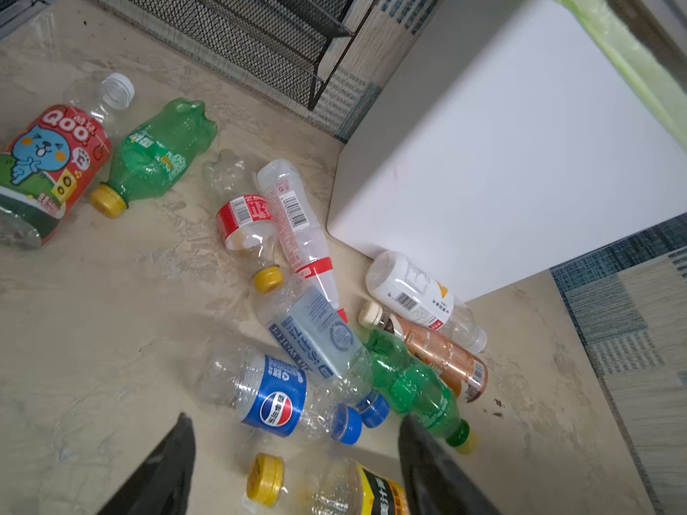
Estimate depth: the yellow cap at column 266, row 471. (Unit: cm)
Around 22.8 centimetres.
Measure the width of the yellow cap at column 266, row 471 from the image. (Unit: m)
It's about 0.028 metres across.
